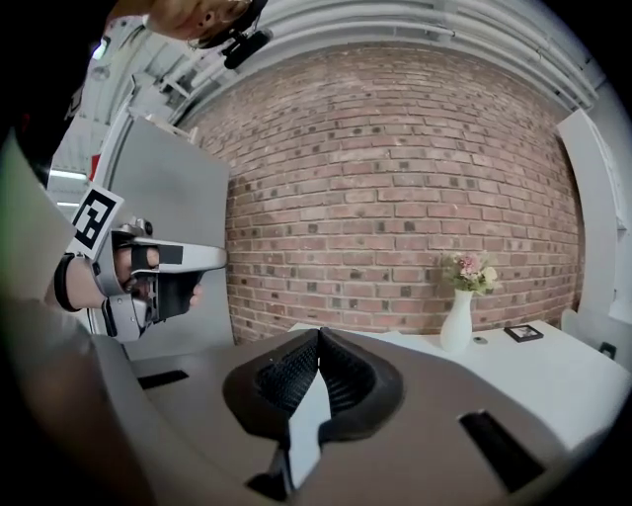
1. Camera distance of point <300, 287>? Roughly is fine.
25 inches.
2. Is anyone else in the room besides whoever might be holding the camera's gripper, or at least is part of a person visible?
Yes, part of a person's face and a hand can be seen on the left side.
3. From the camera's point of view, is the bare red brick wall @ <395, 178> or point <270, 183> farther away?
Point <270, 183>.
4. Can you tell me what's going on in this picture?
A wide fisheye view from a gripper shows its dark jaws in front of a brick-walled room, with a flower vase on a white surface to the right and a person's hand in a handheld device with a square marker to the left.
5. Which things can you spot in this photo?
I can see a brick wall, a white vase of flowers, a small dark frame, a white table, black gripper jaws, a hand in a gripping device with a black-and-white marker, and part of a person's face.
